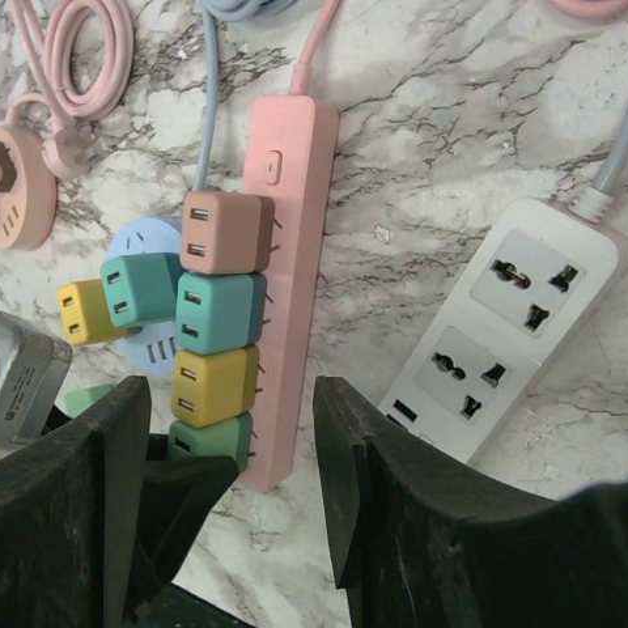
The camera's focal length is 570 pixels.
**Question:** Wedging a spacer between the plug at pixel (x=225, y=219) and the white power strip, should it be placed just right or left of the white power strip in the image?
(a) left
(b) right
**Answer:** (a) left

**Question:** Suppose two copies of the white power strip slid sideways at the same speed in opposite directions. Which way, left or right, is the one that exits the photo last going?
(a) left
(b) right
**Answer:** (a) left

